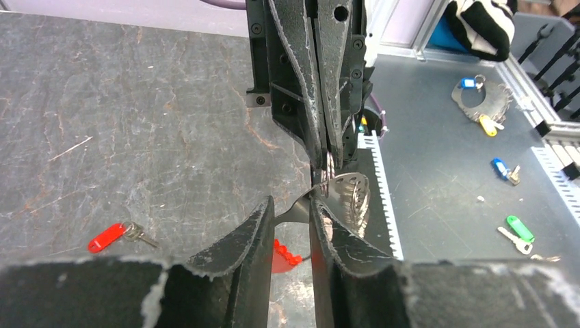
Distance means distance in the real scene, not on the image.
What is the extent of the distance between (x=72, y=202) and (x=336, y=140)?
446 mm

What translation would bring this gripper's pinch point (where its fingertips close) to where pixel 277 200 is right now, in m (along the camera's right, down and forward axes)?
(-0.025, 0.037, 0.313)

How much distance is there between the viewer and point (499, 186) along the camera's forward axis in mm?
535

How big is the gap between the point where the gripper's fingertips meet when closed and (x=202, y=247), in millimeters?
300

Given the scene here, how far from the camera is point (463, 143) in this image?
23.18 inches

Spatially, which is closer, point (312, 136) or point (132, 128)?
point (312, 136)

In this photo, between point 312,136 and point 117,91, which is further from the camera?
point 117,91

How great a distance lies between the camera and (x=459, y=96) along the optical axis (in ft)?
2.204

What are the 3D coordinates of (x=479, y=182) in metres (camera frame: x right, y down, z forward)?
(0.337, 0.033, 0.534)

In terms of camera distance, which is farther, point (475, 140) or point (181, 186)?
point (475, 140)

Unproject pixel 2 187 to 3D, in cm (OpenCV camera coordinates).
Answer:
(-41.6, 3.2, 41.7)

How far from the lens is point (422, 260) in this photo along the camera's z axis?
1.415 feet

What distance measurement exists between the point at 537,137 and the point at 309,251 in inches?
22.70

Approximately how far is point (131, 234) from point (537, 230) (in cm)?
63.5

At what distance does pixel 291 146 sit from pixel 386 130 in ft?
0.641

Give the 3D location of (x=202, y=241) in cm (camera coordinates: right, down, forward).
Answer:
(-12.8, 10.7, 41.0)

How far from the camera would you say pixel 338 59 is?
144 millimetres

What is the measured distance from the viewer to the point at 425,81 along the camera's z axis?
0.697 meters

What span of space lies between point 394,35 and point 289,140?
44.6 cm

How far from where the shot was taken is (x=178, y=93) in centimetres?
57.2

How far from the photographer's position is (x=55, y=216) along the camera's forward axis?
40.3cm

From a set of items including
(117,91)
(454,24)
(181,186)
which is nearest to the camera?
(181,186)

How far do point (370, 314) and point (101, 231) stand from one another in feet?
1.481

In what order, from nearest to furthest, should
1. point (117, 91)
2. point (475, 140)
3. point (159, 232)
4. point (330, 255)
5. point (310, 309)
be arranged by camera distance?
1. point (330, 255)
2. point (310, 309)
3. point (159, 232)
4. point (117, 91)
5. point (475, 140)

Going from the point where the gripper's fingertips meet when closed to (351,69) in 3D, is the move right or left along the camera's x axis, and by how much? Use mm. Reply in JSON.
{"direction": "right", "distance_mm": 38}

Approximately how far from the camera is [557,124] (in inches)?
24.73

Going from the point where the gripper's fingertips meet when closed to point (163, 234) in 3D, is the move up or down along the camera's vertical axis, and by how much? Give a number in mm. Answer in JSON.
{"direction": "down", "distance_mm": 78}
